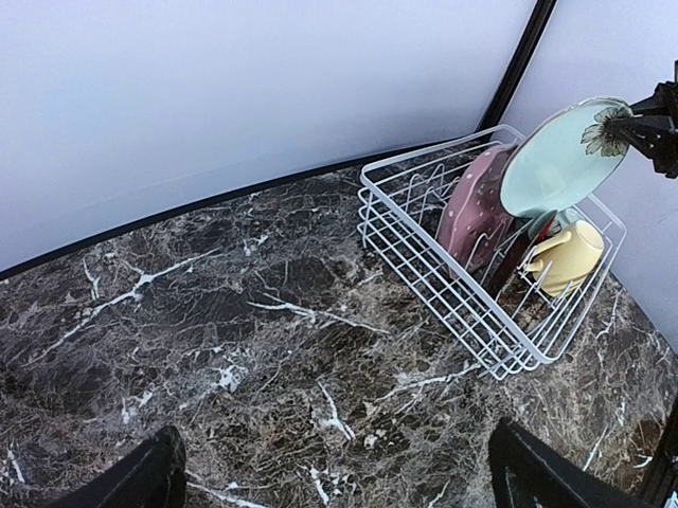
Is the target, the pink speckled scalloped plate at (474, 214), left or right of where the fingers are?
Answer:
Right.
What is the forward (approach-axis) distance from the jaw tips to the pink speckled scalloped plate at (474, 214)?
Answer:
Approx. 32.2cm.
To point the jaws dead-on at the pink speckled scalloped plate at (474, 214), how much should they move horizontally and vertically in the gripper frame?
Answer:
16.2cm right, 3.1cm down.
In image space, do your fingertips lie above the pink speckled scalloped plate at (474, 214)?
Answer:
No.
